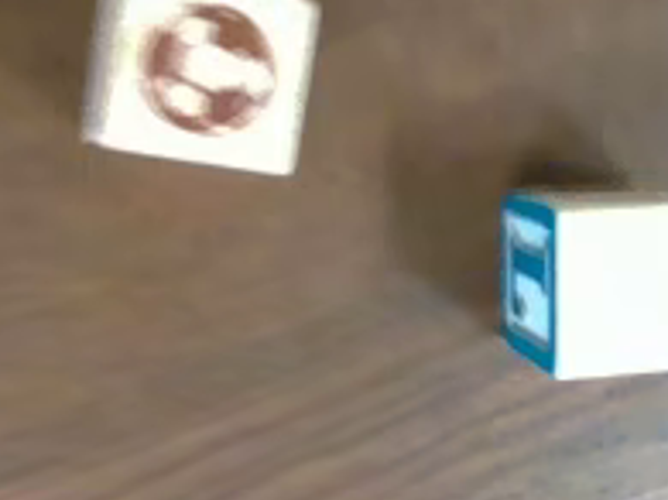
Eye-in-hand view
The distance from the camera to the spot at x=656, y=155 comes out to 9.0 inches.
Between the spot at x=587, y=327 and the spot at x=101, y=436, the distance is 3.7 inches.
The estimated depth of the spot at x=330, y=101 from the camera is 8.5 inches.
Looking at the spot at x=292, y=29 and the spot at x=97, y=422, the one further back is the spot at x=97, y=422.
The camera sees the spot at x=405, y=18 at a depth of 8.6 inches.
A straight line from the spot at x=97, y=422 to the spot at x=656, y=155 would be 4.9 inches long.
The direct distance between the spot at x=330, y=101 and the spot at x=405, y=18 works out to 0.9 inches.
